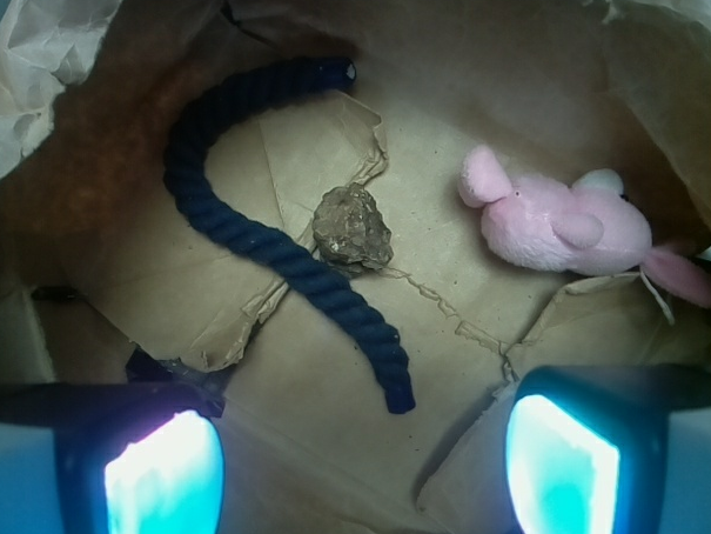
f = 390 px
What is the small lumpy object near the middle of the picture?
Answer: A rough rock
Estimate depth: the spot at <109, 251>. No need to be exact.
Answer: Roughly 0.19 m.
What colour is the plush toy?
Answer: Pink
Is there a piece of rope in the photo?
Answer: Yes, a curved piece of dark rope is lying there.
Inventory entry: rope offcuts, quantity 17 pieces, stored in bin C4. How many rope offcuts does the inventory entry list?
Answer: The entry lists 17 pieces.
